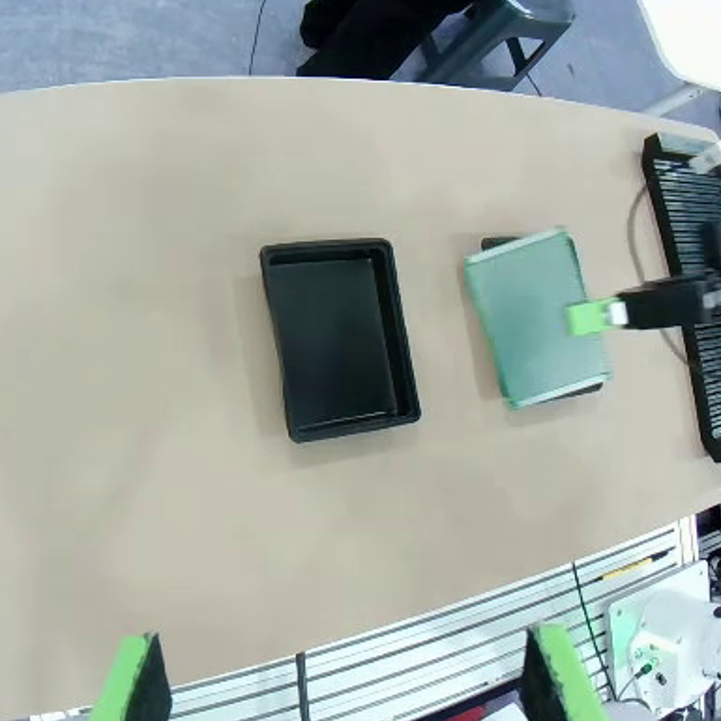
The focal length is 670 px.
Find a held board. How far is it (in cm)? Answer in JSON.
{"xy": [540, 321], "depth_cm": 73.7}
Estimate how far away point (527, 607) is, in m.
0.91
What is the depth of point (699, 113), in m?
2.37
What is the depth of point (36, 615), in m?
0.55
